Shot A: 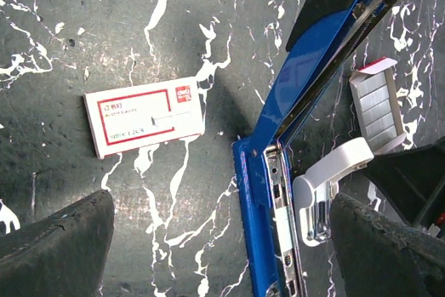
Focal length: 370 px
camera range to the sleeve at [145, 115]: 22.4 cm.
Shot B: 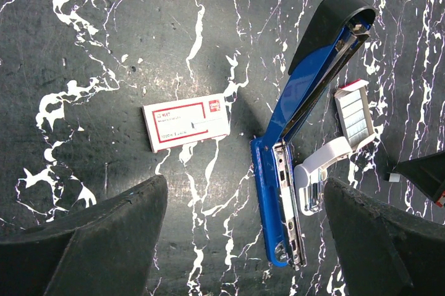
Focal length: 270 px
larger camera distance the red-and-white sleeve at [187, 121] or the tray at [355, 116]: The tray.
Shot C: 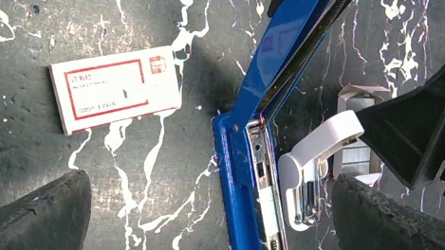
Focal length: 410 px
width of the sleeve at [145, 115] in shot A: 3.6 cm.
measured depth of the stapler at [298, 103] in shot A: 21.6 cm.
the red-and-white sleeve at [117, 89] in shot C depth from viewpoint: 23.0 cm.
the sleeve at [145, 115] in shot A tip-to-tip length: 6.9 cm.
